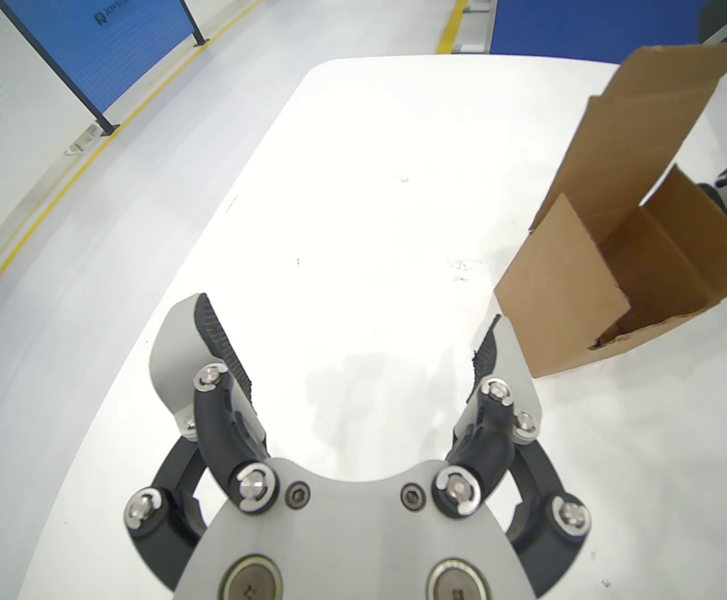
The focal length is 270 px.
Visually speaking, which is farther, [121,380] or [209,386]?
[121,380]

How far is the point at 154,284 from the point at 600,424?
1.54m

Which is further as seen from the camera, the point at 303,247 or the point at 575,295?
the point at 303,247

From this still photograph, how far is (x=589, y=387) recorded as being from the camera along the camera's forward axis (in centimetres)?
19.8

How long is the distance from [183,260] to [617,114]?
1494 millimetres

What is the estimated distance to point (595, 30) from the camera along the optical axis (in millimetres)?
625

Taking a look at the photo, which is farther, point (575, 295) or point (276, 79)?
point (276, 79)

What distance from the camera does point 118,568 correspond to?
0.641ft

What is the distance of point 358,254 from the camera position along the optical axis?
0.943 feet

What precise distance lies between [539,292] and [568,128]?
0.933ft

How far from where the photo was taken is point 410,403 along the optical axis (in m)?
0.22

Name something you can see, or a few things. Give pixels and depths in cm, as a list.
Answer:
- carton (567, 295): 15.4 cm

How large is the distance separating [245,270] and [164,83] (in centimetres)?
315.5

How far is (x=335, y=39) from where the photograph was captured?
2.01 metres

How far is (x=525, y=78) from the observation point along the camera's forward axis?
367 mm

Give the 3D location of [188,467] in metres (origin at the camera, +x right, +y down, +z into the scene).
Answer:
(-0.047, 0.046, 0.075)

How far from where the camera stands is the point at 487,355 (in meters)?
0.10

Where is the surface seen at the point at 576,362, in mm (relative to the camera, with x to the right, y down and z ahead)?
(145, 36, 171)
